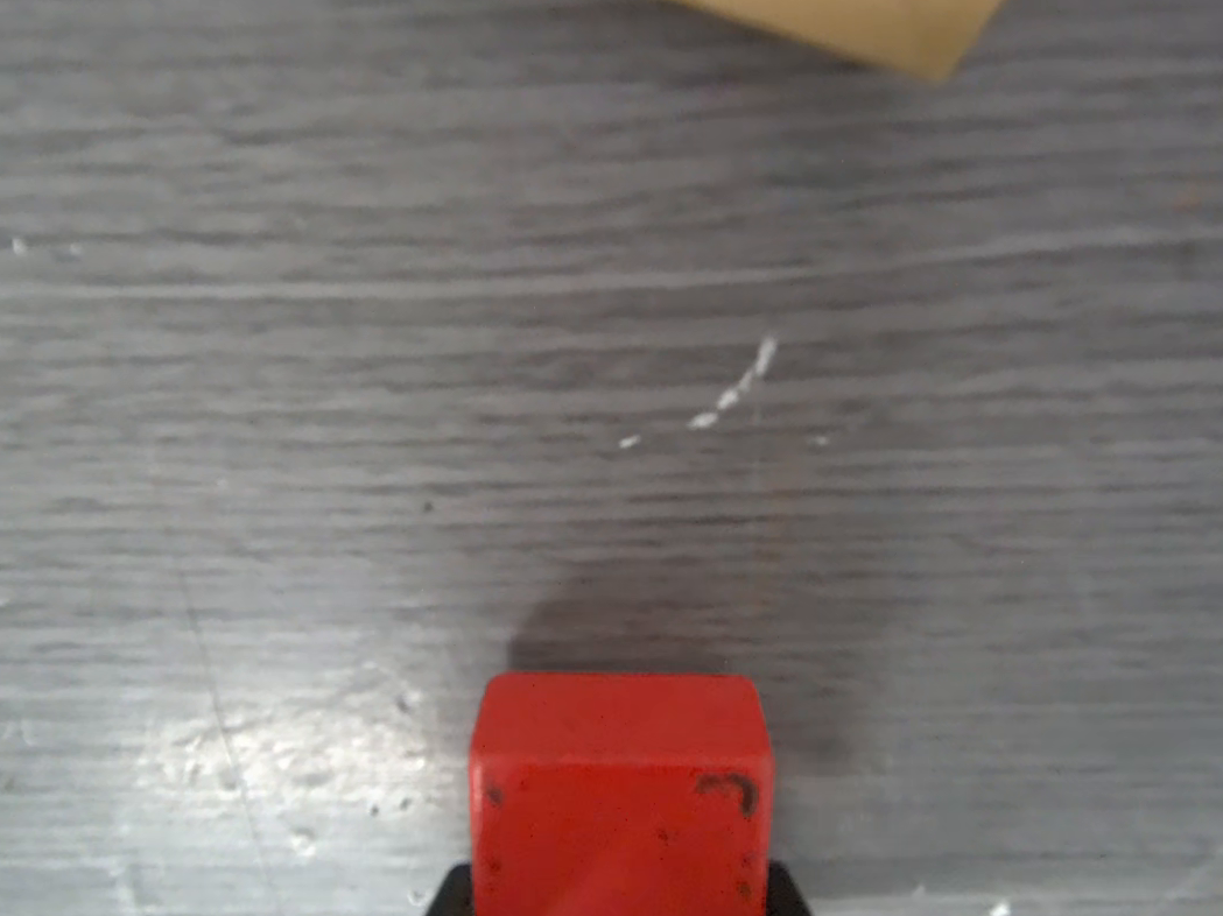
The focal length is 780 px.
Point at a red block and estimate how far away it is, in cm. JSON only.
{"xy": [625, 776], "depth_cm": 7.7}
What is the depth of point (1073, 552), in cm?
8.6
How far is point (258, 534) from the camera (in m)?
0.088
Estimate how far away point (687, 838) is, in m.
0.079
